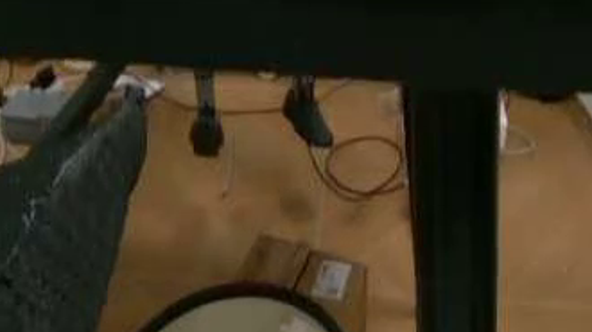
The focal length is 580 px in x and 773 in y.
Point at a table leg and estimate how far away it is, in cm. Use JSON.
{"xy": [454, 284], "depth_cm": 31.5}
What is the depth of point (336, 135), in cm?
177.4
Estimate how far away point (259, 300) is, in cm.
61.4
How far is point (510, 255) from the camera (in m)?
1.344
